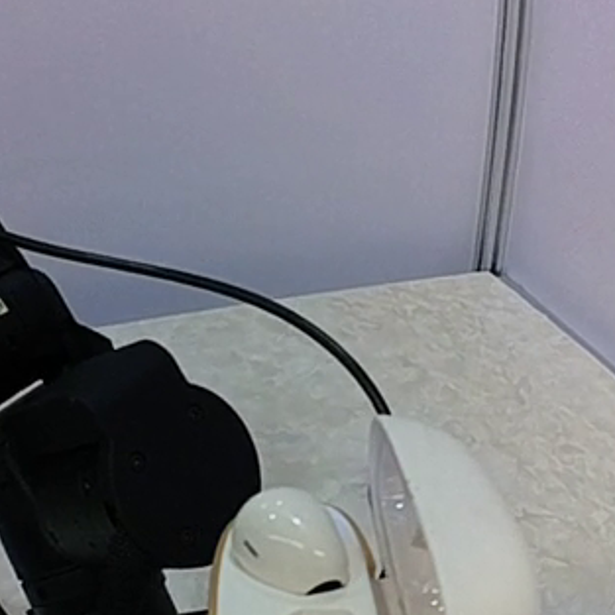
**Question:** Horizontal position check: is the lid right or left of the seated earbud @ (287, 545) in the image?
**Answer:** Right

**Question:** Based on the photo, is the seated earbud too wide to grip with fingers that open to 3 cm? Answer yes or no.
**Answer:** No

